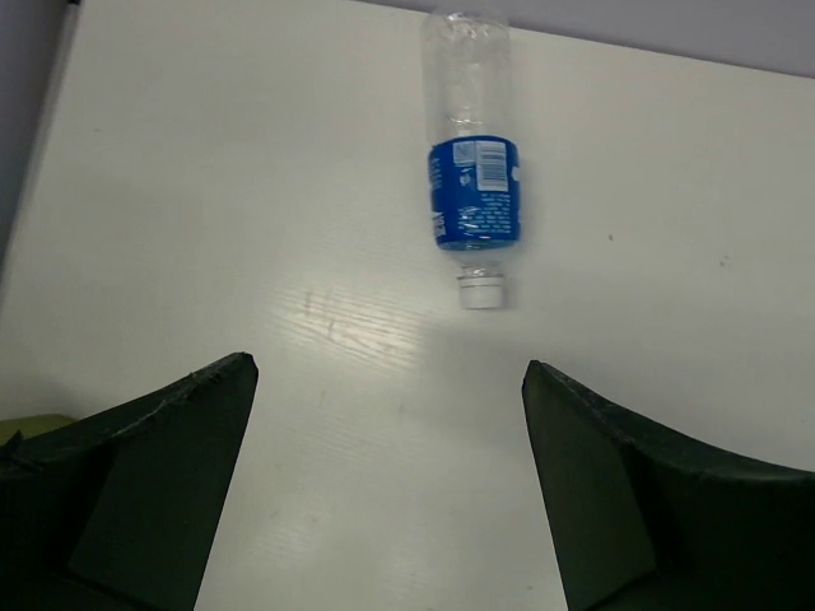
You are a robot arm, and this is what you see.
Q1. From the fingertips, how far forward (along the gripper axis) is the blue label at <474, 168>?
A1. Approximately 7.5 in.

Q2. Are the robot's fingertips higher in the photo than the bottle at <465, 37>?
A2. No.

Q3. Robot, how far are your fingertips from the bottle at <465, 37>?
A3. The gap is 12.6 in.

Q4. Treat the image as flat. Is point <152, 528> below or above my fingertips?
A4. Point <152, 528> appears below the fingertips in the image.

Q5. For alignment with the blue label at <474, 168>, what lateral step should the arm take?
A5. Approximately 1.8 in right.

